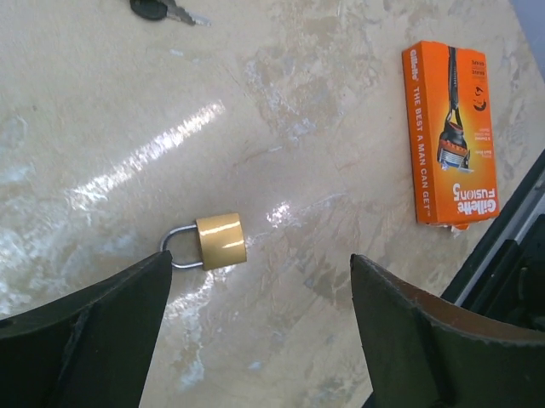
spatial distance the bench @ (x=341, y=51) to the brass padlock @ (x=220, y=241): 0.20 m
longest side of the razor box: 0.19 m
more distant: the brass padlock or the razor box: the razor box
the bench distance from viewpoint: 0.30 m
